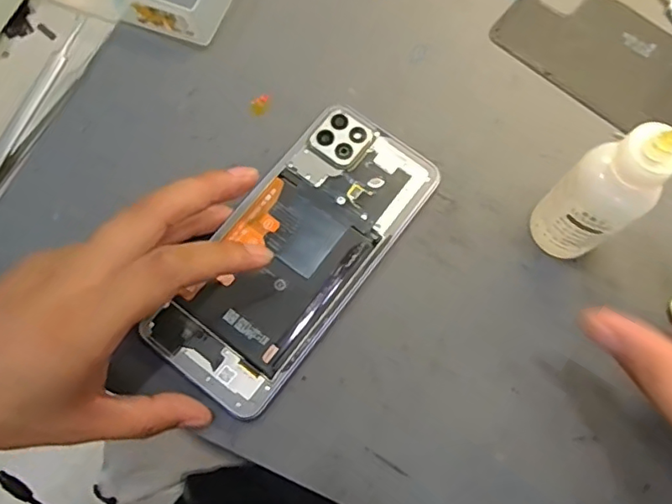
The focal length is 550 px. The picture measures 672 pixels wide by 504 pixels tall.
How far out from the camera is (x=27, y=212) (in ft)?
0.956

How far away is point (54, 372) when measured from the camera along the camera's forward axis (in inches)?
8.11

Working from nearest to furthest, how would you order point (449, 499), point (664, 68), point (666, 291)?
point (449, 499) → point (666, 291) → point (664, 68)

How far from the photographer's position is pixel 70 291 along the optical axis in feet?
0.694

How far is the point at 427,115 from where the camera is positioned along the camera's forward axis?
30.8 cm

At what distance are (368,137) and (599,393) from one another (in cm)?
17.2

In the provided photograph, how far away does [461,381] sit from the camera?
265mm

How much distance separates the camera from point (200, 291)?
0.270 meters

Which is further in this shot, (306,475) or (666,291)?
(666,291)

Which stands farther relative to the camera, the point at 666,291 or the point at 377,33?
the point at 377,33

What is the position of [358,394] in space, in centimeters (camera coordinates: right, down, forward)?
(1.1, 6.8, 25.9)

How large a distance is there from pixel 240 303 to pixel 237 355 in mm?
26

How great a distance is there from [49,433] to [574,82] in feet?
1.032

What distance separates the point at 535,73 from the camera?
313mm

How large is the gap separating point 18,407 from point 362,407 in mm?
143

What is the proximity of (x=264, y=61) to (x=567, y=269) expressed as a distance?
201 mm

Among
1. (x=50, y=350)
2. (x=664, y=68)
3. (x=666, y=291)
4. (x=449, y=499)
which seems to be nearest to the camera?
(x=50, y=350)

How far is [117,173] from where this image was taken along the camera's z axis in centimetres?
29.5

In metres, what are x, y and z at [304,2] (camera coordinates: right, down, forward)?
(-0.018, -0.147, 0.325)

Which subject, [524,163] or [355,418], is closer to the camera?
[355,418]

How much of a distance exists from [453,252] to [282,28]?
16.2cm

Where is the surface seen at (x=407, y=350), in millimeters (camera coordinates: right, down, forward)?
(35, 48, 268)

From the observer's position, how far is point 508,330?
0.274 metres
